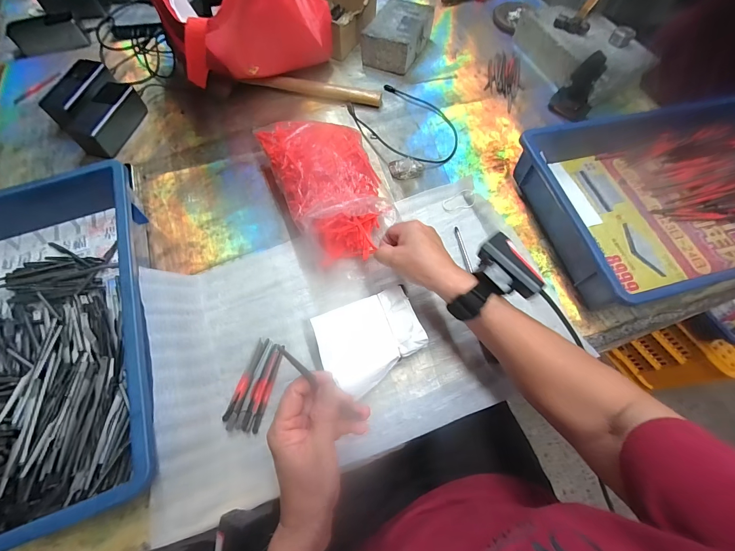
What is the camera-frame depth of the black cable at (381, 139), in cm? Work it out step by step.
Edges: (346, 104), (453, 157)
True size across the line of sight ≈ 22.1 cm
Apparent size = √((453 − 346)² + (157 − 104)²) = 119 px
Focal length ≈ 320 px
Distance = focal length × true size ÷ apparent size = 320 × 22.1 ÷ 119 = 59.4 cm
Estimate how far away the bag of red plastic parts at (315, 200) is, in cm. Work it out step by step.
Edges: (301, 121), (363, 260)
True size across the line of sight ≈ 22.3 cm
Apparent size = √((363 − 301)² + (260 − 121)²) = 152 px
Distance = focal length × true size ÷ apparent size = 320 × 22.3 ÷ 152 = 46.9 cm
